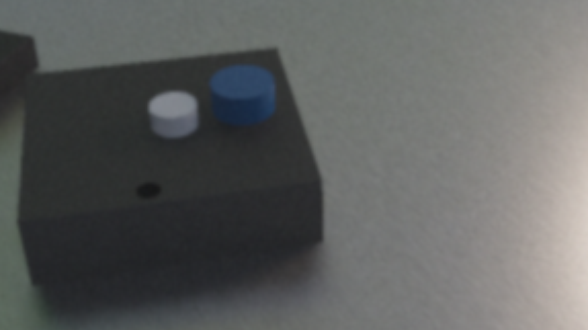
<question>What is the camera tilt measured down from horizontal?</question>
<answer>about 37 deg</answer>
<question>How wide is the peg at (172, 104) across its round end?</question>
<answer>about 0.035 m</answer>
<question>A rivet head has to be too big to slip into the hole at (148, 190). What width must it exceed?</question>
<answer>about 0.018 m</answer>
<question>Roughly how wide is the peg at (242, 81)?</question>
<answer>about 0.049 m</answer>
